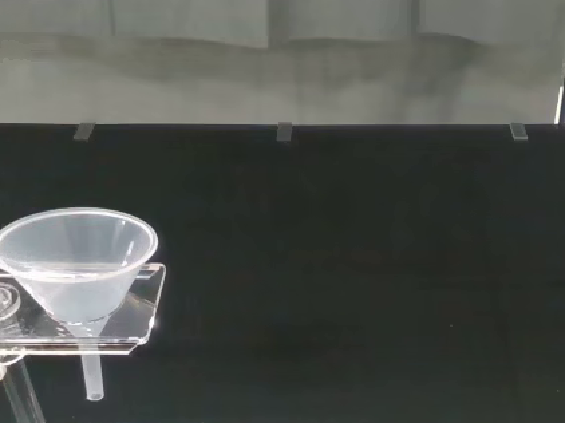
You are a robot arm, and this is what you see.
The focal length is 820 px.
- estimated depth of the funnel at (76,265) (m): 0.491
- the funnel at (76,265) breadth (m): 0.075
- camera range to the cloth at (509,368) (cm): 71.3
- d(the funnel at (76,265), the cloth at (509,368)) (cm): 37.6
